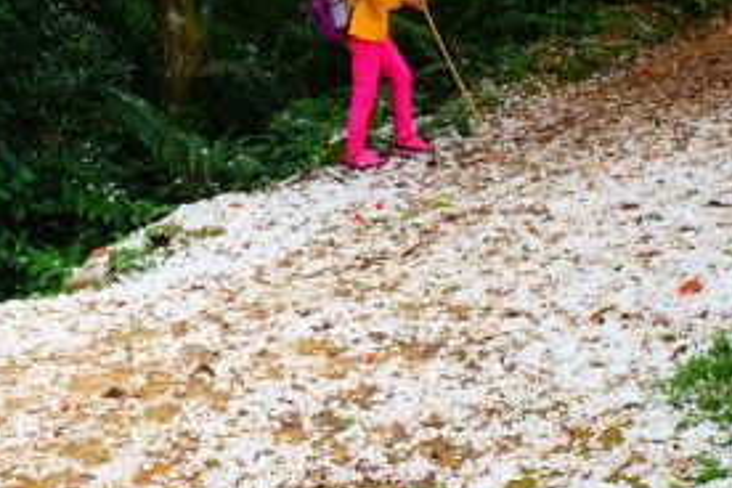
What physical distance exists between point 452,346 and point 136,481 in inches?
90.0

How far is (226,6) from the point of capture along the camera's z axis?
13.6 m

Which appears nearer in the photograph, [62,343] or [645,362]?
[645,362]

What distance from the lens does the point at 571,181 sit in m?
9.20

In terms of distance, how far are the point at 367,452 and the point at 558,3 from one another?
456 inches

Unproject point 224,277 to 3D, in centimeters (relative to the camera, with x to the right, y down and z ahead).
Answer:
(-127, 29, 823)

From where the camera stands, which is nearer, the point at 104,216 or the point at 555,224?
the point at 555,224

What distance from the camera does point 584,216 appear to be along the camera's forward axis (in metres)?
8.14

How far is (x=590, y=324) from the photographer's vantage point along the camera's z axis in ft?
20.2

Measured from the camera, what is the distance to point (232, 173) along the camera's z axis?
1126cm

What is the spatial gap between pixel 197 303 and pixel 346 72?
275 inches

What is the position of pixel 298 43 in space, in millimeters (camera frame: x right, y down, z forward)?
(-1001, -2843, 13585)

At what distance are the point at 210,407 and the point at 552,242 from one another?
322 cm

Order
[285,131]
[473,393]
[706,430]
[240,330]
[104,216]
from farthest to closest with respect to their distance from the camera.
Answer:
[285,131]
[104,216]
[240,330]
[473,393]
[706,430]

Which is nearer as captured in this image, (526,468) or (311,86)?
(526,468)

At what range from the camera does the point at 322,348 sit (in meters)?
6.48

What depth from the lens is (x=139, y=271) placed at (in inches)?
348

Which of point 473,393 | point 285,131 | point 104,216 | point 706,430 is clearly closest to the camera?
point 706,430

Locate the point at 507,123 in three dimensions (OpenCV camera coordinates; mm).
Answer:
(1666, -1443, 11907)

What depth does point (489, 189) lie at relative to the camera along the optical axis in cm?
944

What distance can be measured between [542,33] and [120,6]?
20.4 ft

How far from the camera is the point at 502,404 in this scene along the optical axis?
5431mm

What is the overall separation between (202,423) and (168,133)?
590 centimetres
